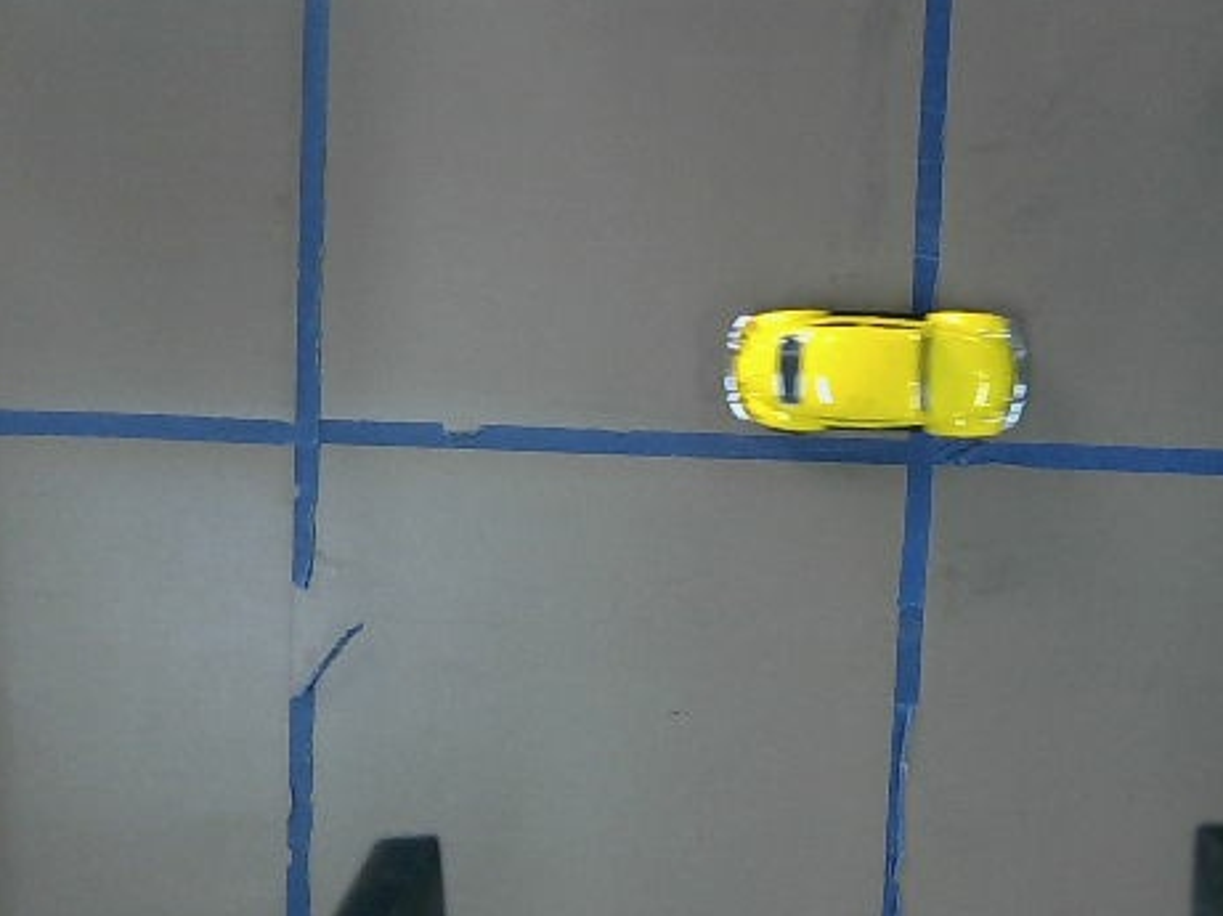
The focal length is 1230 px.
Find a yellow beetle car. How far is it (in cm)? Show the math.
Location: (810, 370)
Endpoints: (728, 374), (1025, 374)
Apparent span = 1025 − 728 = 297 px
True span ≈ 11.4 cm
Depth = focal length × true span ÷ apparent span = 1230 × 11.4 ÷ 297 = 47.2 cm
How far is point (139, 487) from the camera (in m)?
0.50
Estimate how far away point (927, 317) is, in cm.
48.4
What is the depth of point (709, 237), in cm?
48.6
